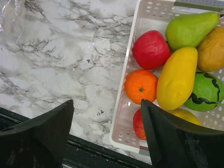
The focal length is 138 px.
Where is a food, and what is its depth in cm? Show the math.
Location: (176, 80)
Endpoints: (171, 110), (181, 48)
Size in pixels = sqrt((181 - 171)**2 + (110 - 48)**2) = 63 px
True size ~ 11.1 cm
Distance from the camera = focal length * true size / size in pixels = 138 * 11.1 / 63 = 24.3 cm
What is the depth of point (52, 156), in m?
0.10
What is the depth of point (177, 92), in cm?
22.9
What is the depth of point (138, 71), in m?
0.28
